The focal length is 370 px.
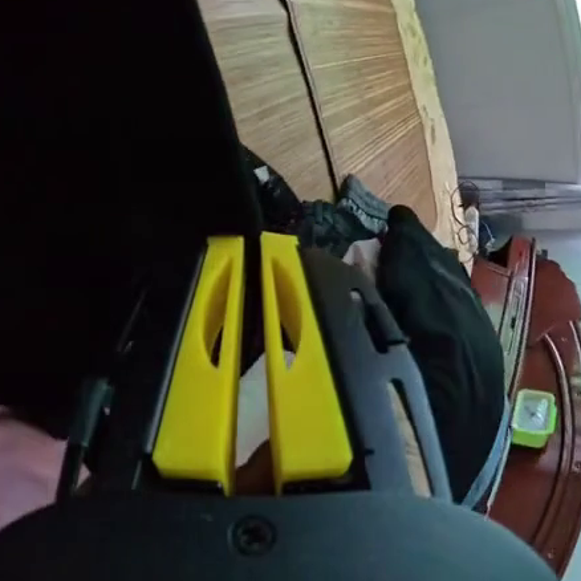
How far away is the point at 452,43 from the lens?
1.763 metres

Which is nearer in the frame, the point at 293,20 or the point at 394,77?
the point at 293,20

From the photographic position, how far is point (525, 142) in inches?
79.51

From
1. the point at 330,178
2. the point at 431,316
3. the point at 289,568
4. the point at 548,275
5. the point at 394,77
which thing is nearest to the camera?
the point at 289,568

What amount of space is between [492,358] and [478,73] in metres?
2.053

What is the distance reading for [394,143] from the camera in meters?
1.035

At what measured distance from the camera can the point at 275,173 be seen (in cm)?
57.2

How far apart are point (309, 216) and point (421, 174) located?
0.805 m

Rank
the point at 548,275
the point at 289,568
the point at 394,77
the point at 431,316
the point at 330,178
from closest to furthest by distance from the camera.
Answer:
the point at 289,568 → the point at 431,316 → the point at 330,178 → the point at 394,77 → the point at 548,275

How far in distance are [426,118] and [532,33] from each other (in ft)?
3.876

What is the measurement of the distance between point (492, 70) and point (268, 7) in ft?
6.317

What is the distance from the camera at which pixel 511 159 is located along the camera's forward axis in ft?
7.000

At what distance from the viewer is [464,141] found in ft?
7.114

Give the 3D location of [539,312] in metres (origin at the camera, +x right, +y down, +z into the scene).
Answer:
(1.322, 0.137, 1.741)

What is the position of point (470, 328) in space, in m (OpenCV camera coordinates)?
(0.279, 0.061, 0.543)

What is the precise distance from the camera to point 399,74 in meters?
1.066

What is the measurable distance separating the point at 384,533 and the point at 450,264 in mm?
662

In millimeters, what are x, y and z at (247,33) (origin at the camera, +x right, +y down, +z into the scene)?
(-66, -423, 522)

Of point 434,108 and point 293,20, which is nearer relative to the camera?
point 293,20

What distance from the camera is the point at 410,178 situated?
1152mm

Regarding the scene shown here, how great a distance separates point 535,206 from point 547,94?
0.762 meters

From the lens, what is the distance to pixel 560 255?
7.296 ft

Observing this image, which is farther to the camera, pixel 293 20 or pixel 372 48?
pixel 372 48
